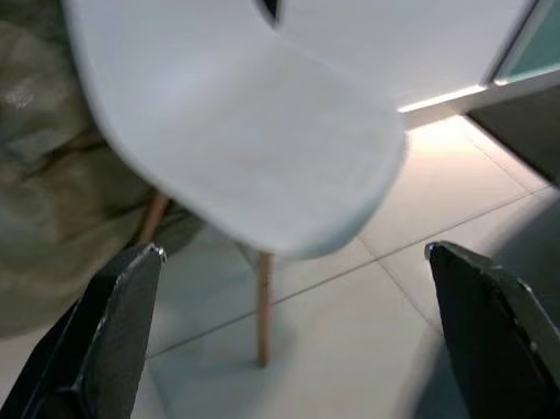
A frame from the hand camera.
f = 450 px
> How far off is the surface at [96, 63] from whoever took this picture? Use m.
0.551 m.
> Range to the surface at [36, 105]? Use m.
Somewhere near 0.572 m.
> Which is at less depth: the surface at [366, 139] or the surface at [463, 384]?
The surface at [463, 384] sits closer.
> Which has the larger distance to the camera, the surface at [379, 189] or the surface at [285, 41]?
The surface at [285, 41] is deeper.
